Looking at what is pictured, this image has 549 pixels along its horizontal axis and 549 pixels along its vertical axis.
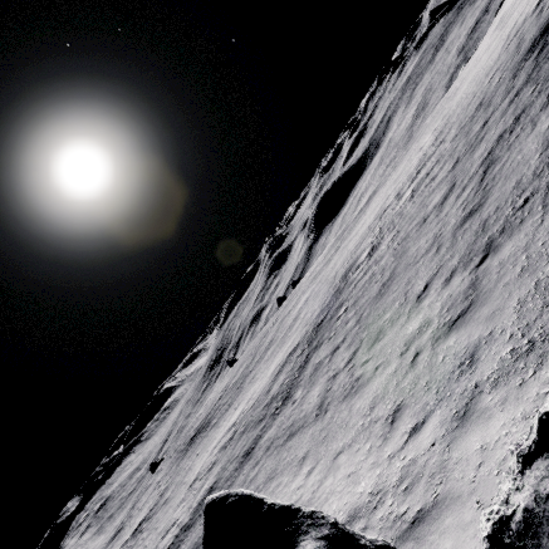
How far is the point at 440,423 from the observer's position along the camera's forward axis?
656cm

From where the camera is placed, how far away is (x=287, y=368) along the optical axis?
2130cm

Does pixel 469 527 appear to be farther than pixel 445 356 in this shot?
No

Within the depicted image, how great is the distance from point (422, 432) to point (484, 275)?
3.53m

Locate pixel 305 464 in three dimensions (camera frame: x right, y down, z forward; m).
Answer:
(0.86, 5.09, 10.80)

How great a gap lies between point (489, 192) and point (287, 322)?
23386mm

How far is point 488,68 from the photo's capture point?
18975mm

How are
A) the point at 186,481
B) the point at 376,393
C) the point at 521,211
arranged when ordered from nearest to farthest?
1. the point at 521,211
2. the point at 376,393
3. the point at 186,481

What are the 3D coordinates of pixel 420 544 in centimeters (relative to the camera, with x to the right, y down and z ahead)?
(182, 336, 503)

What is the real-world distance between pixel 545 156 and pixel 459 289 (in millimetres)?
3468

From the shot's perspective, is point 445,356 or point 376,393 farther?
point 376,393

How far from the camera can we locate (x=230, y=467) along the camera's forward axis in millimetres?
18781

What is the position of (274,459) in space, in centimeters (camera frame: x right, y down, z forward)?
(2, 621, 1352)

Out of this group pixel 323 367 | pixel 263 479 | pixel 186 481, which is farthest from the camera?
pixel 186 481

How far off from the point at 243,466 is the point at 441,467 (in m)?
12.6

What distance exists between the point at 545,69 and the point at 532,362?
10.5 meters

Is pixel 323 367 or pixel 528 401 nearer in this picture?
pixel 528 401

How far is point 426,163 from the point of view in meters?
19.8

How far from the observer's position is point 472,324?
24.8 feet

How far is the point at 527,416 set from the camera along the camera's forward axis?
5.02m

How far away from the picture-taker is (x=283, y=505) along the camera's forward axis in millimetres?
3640

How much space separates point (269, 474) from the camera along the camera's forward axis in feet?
42.7

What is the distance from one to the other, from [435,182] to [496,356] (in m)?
11.4
